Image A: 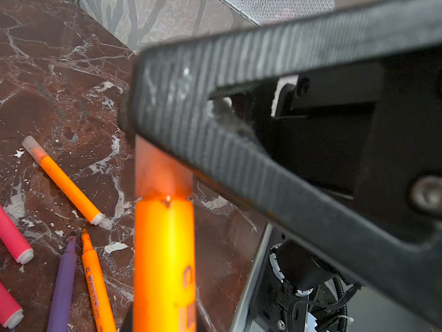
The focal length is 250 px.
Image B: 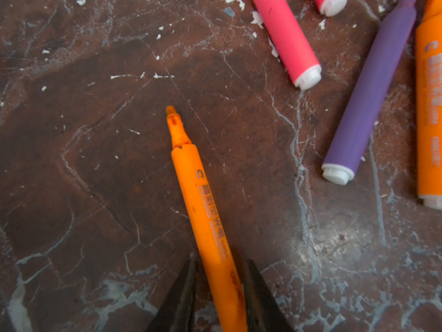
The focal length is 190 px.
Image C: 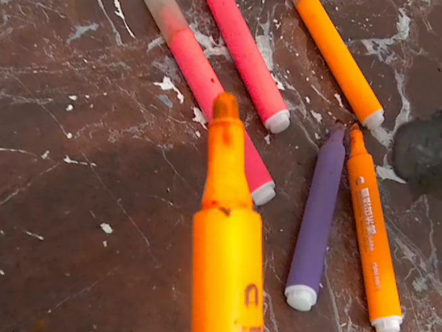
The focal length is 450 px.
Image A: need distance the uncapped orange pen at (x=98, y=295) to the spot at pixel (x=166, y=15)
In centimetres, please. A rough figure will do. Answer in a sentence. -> They're about 62 cm apart.
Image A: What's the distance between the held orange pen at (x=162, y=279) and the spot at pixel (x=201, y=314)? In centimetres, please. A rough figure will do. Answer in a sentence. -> The distance is about 26 cm.
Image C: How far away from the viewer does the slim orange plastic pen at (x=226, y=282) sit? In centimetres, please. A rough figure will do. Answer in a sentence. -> It's 9 cm away.
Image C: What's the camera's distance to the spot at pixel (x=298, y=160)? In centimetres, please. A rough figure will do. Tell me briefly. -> Looks like 27 cm.
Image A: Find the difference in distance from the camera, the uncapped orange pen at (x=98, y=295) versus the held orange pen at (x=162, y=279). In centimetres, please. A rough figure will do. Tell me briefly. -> Roughly 16 cm farther from the camera.
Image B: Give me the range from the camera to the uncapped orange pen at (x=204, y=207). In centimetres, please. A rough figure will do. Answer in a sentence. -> I'd say 10 cm.
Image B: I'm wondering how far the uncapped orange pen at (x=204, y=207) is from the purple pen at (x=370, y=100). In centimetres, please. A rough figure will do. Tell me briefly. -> approx 10 cm
